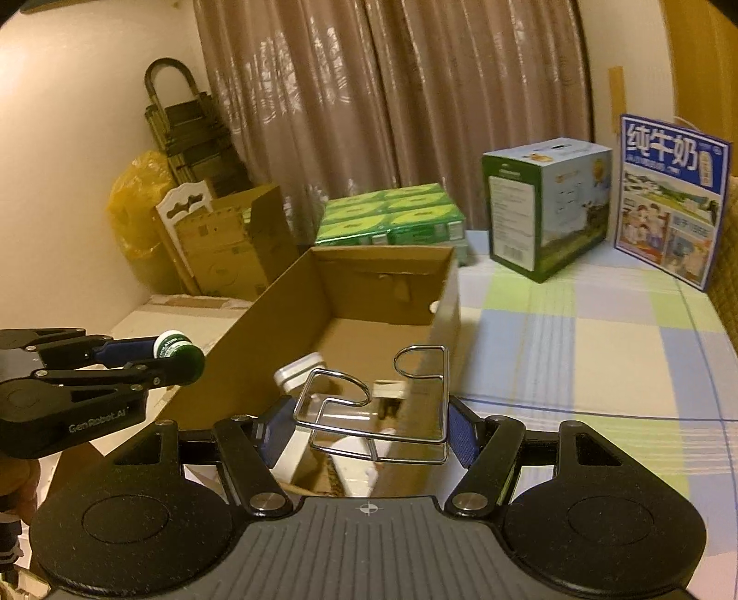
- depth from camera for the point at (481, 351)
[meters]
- 0.447m
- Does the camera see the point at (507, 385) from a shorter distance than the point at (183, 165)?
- yes
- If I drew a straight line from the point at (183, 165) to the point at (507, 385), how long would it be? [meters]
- 1.803m
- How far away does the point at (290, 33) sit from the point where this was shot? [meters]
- 1.223m
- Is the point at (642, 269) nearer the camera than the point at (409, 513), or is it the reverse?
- the point at (409, 513)
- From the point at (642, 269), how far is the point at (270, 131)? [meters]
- 1.780m
